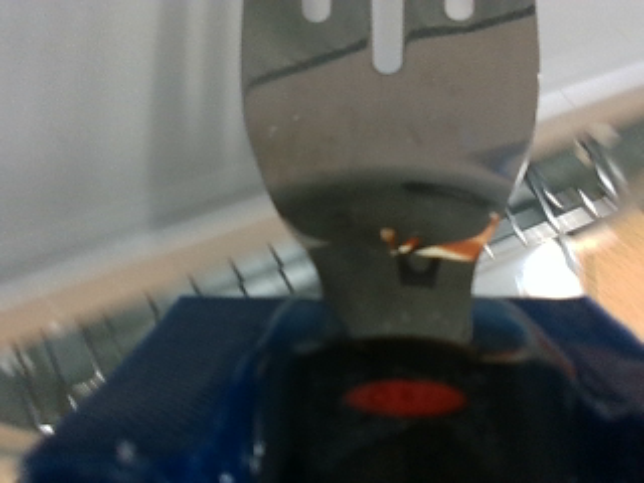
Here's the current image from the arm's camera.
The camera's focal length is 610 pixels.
**the point at x=204, y=248 or the point at x=612, y=57 nearer to camera**
the point at x=204, y=248

**camera to the point at x=614, y=153 distance pls
Give it in cm. No need to be exact. Spell it out.**
thirty centimetres

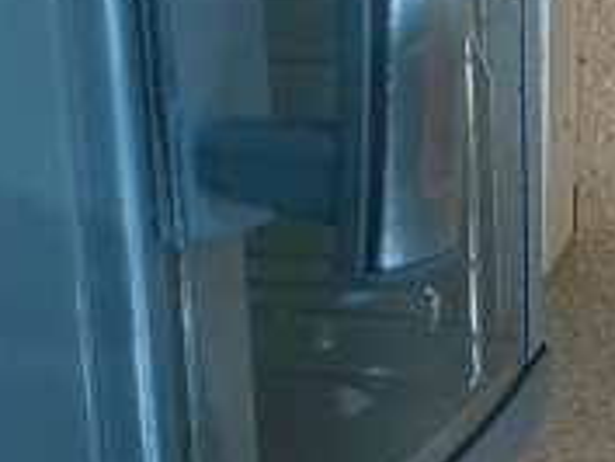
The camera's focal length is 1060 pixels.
**the point at x=404, y=425 or the point at x=22, y=300 nearer to camera**
the point at x=22, y=300

**camera to the point at x=182, y=85 distance pls
Give it in cm. No need to be exact. Spell it out.**
seventeen centimetres

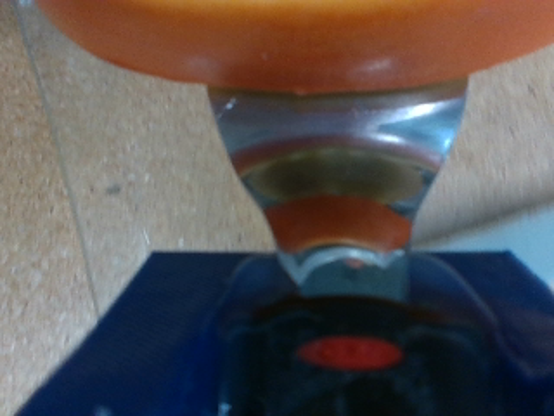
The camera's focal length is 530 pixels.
**camera to the point at x=68, y=104 distance pls
Give it in cm. No need to be exact. Spell it out.**
twenty-five centimetres

